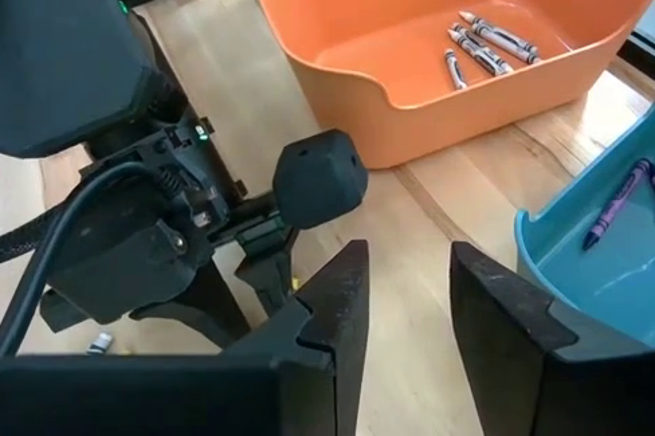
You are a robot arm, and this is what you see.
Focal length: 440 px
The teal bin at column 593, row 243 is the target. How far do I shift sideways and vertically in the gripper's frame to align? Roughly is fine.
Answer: right by 5 inches and down by 3 inches
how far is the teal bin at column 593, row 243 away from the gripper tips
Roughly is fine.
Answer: about 9 inches
